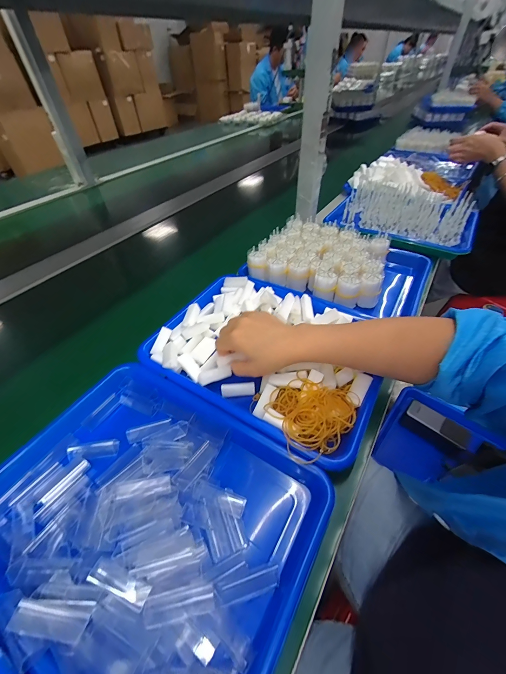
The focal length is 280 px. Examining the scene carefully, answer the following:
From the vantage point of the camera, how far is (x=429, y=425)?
0.617 meters

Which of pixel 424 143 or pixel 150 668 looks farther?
pixel 424 143

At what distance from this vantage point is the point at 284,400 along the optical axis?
1.198ft

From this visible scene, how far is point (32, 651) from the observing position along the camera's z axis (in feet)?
0.691

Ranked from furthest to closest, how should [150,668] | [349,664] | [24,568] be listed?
[349,664], [24,568], [150,668]

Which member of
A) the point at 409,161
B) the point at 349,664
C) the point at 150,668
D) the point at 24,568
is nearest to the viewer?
the point at 150,668

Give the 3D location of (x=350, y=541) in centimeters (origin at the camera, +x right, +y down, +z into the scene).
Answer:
(14.8, 31.2, 42.7)

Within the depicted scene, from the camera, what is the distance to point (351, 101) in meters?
1.828

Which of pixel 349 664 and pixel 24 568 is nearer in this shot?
pixel 24 568

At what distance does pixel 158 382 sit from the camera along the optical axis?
1.276ft

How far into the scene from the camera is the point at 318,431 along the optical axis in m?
0.322

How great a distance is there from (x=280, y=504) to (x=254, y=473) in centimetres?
4.3

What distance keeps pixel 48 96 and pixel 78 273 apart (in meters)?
0.687

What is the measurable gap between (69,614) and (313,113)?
0.773m

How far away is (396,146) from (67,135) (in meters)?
1.455

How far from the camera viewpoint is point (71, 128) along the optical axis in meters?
0.970

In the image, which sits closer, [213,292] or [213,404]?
[213,404]

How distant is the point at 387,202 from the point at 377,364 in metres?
0.624

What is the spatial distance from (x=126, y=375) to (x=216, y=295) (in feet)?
0.689

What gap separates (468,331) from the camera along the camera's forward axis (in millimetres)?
289

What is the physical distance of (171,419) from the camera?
357mm

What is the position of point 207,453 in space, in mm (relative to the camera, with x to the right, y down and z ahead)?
(-53, 136, 327)

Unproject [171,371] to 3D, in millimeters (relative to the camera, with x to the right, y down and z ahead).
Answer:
(-113, 48, 389)
